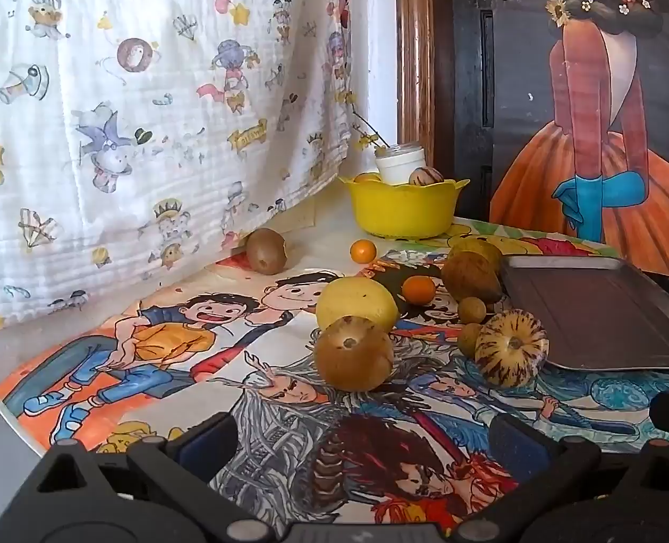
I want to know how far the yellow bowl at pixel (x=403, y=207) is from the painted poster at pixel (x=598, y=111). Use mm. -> 630 mm.
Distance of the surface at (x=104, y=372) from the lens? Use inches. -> 9.9 in.
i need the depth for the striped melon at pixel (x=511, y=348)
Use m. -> 0.225 m.
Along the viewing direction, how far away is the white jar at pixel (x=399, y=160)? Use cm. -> 60.4 cm.
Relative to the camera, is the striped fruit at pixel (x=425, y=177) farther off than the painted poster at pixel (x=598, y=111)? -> No.
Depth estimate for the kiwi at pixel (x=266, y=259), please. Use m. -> 0.469 m.
